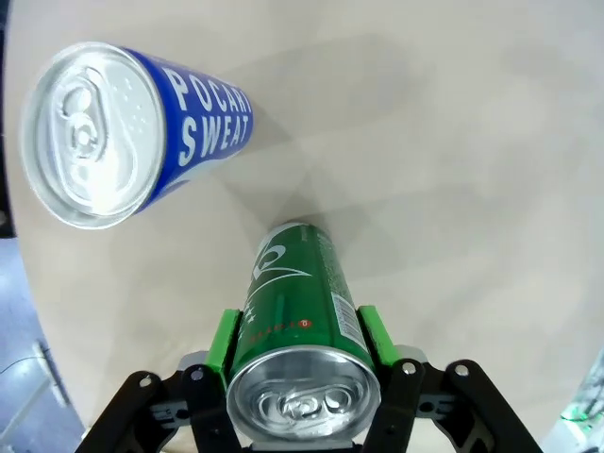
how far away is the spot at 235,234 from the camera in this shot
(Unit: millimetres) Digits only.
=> 223
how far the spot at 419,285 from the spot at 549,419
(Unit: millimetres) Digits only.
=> 300
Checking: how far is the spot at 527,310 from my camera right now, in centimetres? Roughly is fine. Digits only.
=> 24
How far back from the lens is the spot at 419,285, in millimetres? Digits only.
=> 232
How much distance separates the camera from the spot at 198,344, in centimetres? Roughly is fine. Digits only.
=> 26
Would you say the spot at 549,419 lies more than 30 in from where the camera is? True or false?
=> false
